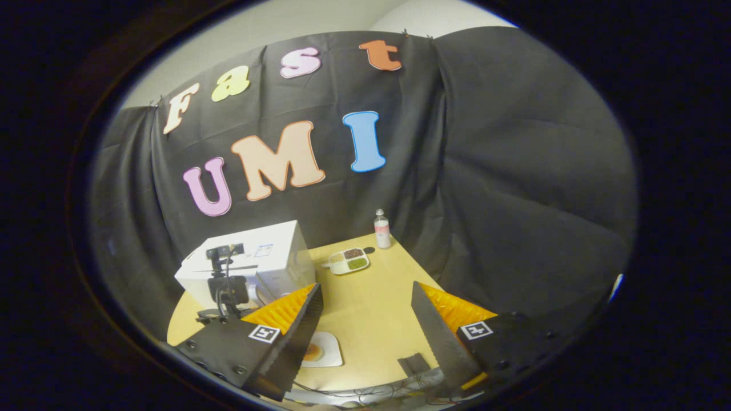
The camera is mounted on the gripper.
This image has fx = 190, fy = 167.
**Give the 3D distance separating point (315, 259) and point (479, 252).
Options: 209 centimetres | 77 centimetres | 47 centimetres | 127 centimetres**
77 centimetres

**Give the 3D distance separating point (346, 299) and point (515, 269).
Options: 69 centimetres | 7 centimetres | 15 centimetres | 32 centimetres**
69 centimetres

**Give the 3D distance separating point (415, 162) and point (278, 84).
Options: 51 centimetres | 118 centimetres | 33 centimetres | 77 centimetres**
77 centimetres

